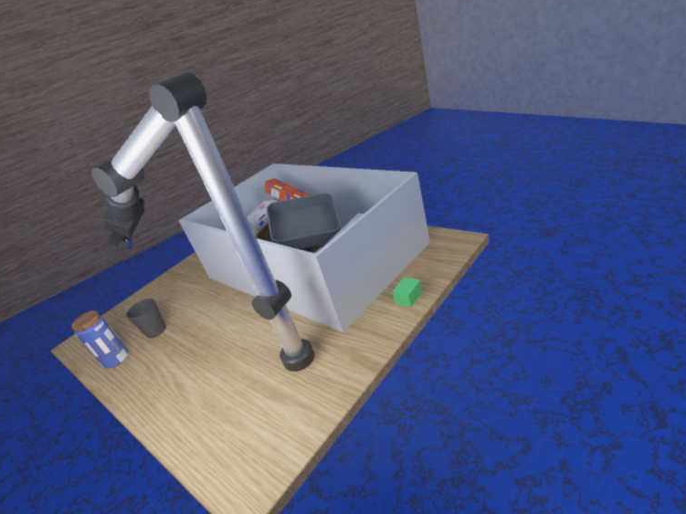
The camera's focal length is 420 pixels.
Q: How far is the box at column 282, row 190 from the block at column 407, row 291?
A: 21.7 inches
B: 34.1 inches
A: A
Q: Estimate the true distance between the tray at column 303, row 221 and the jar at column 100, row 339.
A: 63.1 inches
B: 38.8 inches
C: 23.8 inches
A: C
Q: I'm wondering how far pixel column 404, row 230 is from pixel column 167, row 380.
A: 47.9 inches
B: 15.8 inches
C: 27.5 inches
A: C
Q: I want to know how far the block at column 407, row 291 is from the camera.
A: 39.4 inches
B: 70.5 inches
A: A
